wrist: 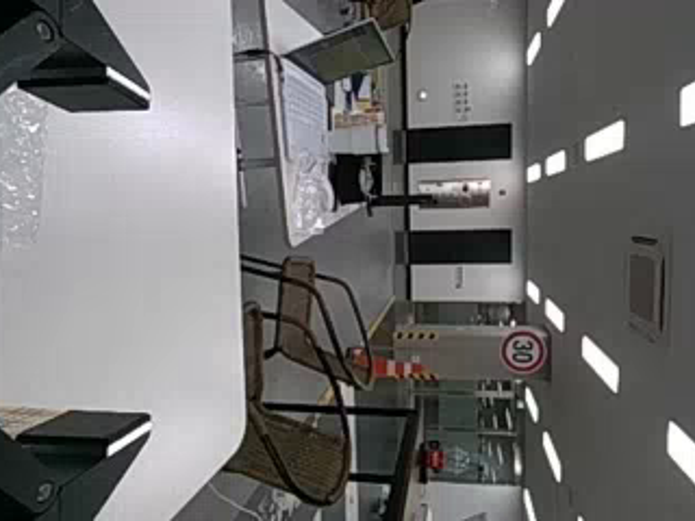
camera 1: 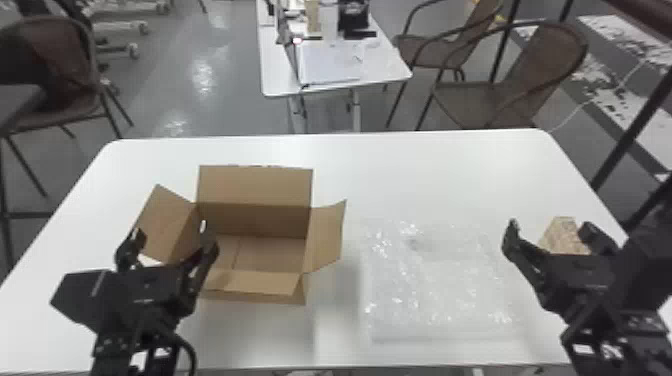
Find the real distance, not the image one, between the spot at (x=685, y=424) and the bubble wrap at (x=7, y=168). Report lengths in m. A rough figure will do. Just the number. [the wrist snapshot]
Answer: 4.1
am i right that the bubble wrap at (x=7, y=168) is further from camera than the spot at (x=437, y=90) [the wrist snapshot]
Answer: no
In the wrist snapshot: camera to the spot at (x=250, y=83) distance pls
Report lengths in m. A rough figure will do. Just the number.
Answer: 2.8
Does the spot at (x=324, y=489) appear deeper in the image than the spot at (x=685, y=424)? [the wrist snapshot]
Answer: no
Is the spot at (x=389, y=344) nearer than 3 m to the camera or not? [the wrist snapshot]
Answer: no
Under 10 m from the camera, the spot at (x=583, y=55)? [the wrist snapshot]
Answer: yes
